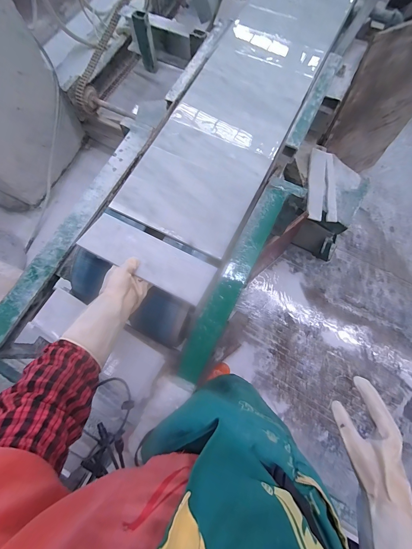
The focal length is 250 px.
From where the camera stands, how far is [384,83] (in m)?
0.912

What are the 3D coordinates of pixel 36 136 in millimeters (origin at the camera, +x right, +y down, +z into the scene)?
(-839, -684, 1246)

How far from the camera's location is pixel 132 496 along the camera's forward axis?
197 mm

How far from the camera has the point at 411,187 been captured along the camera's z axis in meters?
1.434

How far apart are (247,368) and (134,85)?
80.05 inches

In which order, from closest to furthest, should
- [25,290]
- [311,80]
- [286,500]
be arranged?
[286,500] → [25,290] → [311,80]

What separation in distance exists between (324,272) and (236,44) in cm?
103.5

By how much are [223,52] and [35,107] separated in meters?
0.962

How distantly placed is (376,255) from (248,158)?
3.518 feet

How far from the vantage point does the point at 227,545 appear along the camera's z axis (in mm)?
179

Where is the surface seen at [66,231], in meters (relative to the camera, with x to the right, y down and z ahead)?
(-0.347, -0.108, 0.624)

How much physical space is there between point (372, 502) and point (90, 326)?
45.6 centimetres

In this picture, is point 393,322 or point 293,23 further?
point 393,322

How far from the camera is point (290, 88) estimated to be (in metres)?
0.701

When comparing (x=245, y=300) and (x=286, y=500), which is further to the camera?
(x=245, y=300)

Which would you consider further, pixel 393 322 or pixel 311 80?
pixel 393 322

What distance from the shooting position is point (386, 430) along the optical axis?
355 millimetres

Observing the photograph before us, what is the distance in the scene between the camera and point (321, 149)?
1.052 m

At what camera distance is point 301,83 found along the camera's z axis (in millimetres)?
704

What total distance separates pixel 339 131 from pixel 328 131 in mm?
77

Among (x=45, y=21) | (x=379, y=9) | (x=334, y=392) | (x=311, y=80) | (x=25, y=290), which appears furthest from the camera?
(x=45, y=21)

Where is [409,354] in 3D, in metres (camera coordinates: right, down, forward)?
(0.970, 0.380, 1.199)

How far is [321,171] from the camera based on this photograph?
1036 mm
